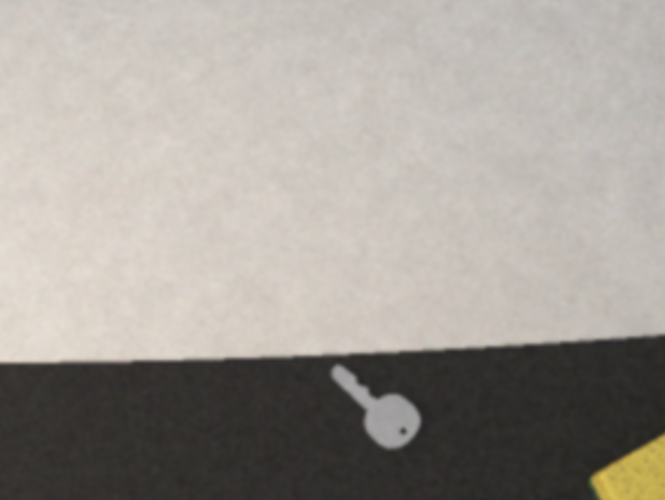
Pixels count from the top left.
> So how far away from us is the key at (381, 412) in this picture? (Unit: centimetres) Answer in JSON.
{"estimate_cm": 35.4}
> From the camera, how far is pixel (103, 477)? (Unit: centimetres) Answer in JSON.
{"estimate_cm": 35.6}
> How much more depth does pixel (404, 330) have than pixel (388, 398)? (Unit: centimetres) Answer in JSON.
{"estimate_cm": 70.2}
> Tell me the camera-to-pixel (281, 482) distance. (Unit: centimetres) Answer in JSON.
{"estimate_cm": 34.7}
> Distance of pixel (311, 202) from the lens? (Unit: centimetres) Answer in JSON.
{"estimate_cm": 117.3}
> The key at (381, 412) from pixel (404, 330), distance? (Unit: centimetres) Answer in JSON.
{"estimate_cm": 71.0}
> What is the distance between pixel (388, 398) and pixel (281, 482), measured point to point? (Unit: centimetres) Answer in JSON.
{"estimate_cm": 7.0}
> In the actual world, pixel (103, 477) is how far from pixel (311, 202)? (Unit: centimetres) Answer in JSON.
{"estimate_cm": 84.5}
